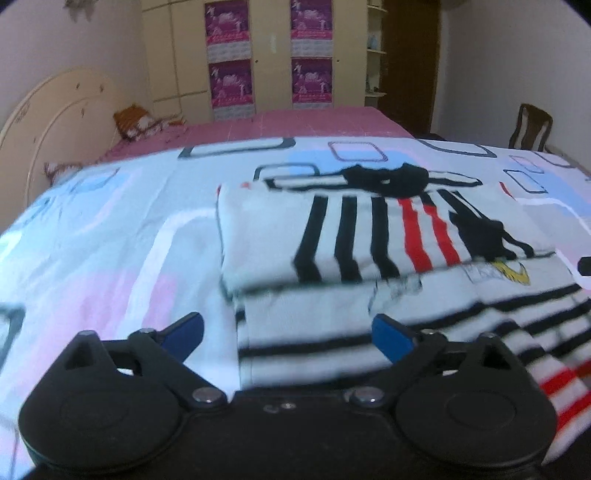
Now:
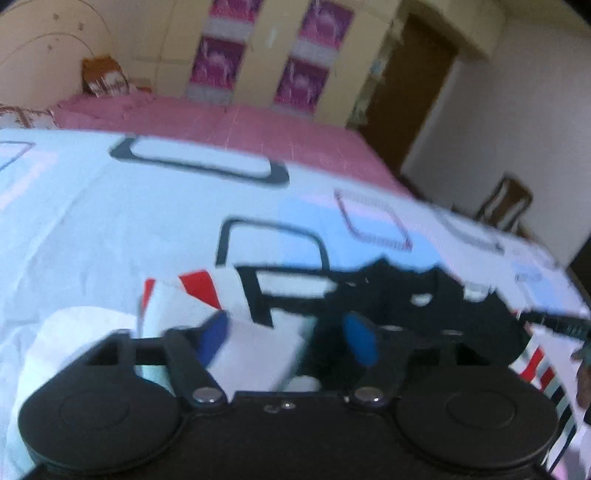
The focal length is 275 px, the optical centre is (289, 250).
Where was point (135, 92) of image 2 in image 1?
[168, 128]
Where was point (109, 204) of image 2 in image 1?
[189, 176]
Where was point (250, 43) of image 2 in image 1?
[253, 56]
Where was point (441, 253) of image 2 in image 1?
[417, 159]
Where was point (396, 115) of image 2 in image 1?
[408, 79]
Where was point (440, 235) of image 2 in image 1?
[419, 150]
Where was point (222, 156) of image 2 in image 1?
[250, 142]
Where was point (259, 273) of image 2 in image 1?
[275, 180]
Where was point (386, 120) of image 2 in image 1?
[400, 87]
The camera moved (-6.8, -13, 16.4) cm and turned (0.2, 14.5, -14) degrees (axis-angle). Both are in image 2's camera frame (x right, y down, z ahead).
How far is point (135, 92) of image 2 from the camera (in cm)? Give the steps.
In image 1: (168, 128)
Lens distortion: too large to triangulate
Estimated depth ~ 130.3 cm
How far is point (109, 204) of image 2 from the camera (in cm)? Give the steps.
In image 1: (189, 176)
Lens distortion: too large to triangulate
Estimated depth ~ 21.3 cm
